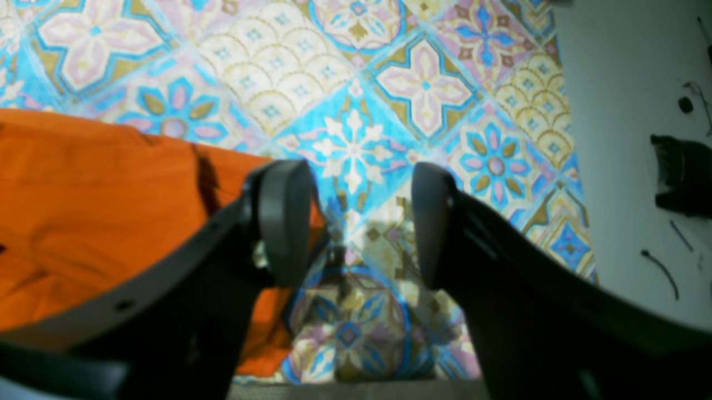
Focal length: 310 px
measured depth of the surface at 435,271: 95 mm
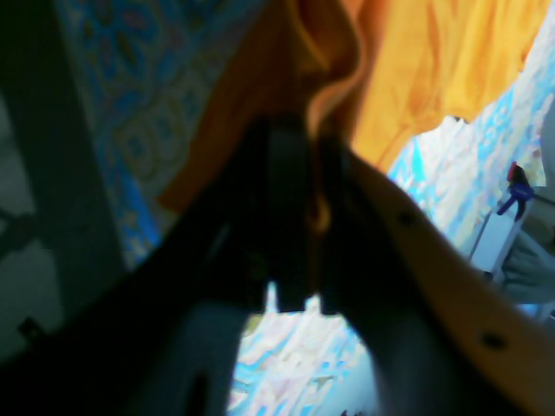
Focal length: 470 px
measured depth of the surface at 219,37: 170 mm
